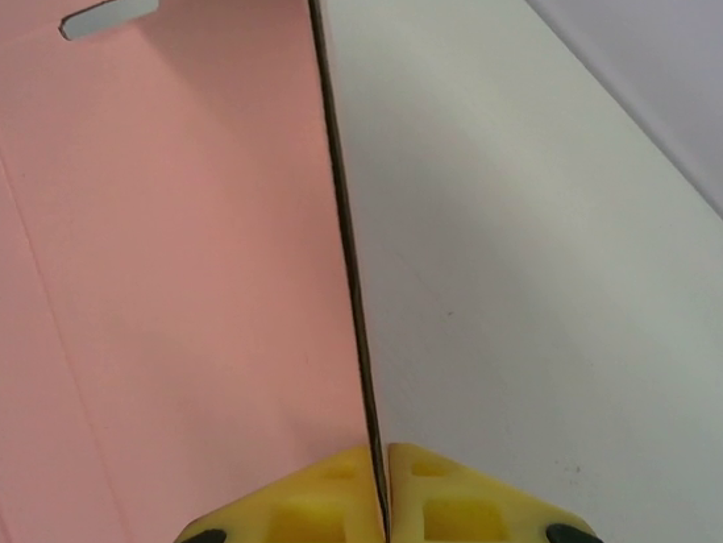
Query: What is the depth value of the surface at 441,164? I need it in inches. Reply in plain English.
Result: The surface at 441,164 sits 13.1 in from the camera.
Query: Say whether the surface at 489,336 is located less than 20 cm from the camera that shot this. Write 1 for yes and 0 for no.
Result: 0
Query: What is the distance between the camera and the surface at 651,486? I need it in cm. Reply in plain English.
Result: From where the picture was taken, the surface at 651,486 is about 28.7 cm away.
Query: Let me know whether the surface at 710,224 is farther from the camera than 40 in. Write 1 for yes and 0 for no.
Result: 0
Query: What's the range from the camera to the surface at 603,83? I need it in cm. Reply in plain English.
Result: From where the picture was taken, the surface at 603,83 is about 43.9 cm away.
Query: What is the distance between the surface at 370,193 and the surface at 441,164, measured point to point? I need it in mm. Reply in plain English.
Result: The distance separating the surface at 370,193 and the surface at 441,164 is roughly 59 mm.
